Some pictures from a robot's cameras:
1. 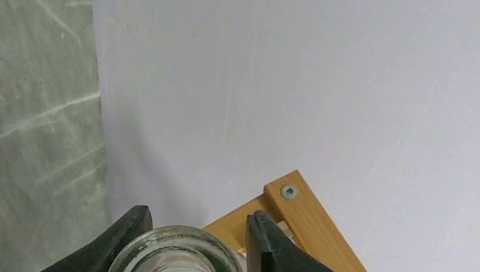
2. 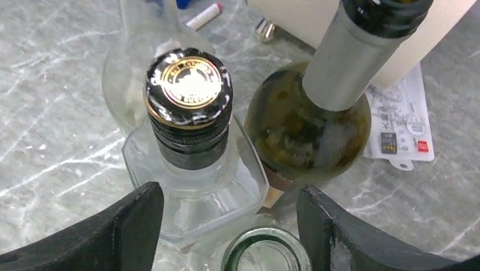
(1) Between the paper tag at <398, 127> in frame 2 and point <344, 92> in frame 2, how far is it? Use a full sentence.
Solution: The straight-line distance between point <344, 92> in frame 2 and the paper tag at <398, 127> in frame 2 is 29.3 centimeters.
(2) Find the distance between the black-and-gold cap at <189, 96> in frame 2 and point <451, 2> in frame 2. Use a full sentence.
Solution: As the crow flies, the black-and-gold cap at <189, 96> in frame 2 to point <451, 2> in frame 2 is 23.0 centimeters.
